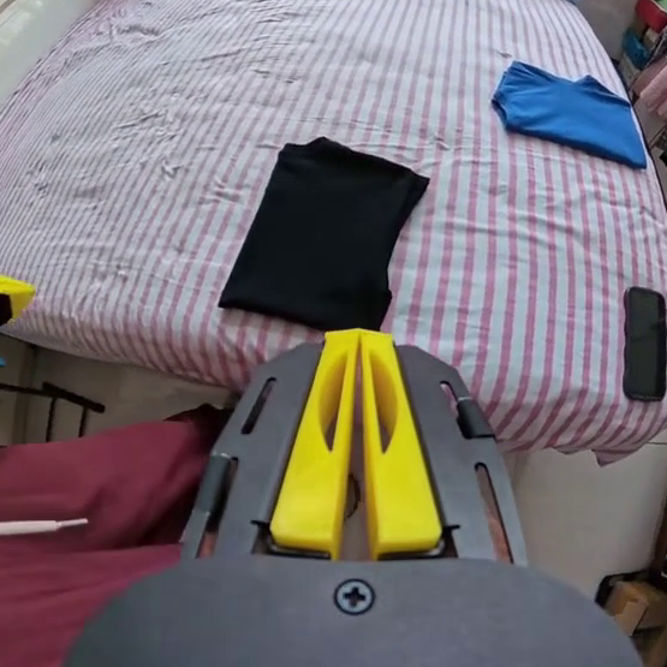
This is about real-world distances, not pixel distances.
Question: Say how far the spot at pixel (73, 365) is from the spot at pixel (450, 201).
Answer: Somewhere around 154.8 centimeters.

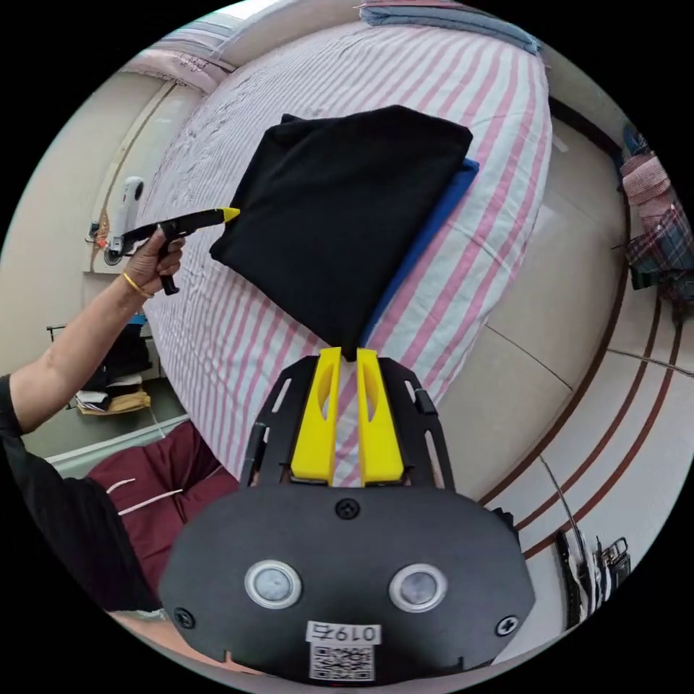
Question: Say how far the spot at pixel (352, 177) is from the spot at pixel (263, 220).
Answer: Somewhere around 13.9 centimeters.

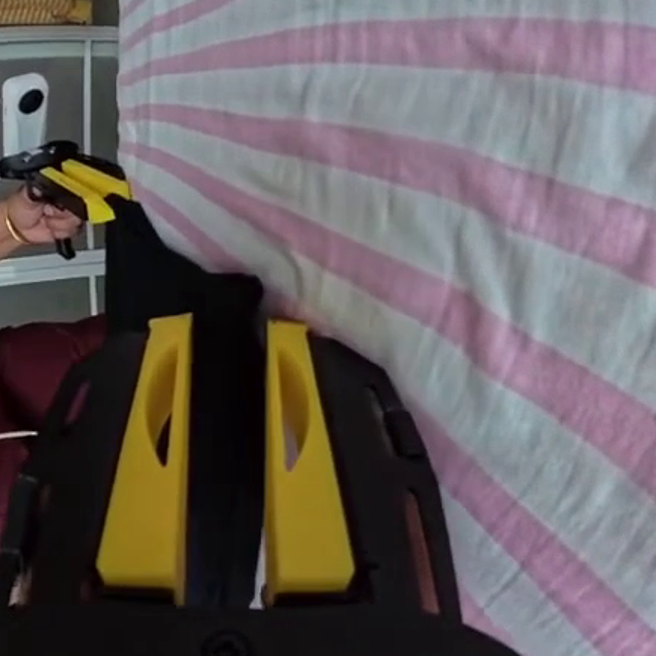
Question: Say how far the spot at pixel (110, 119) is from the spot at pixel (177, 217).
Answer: Somewhere around 142.1 centimeters.

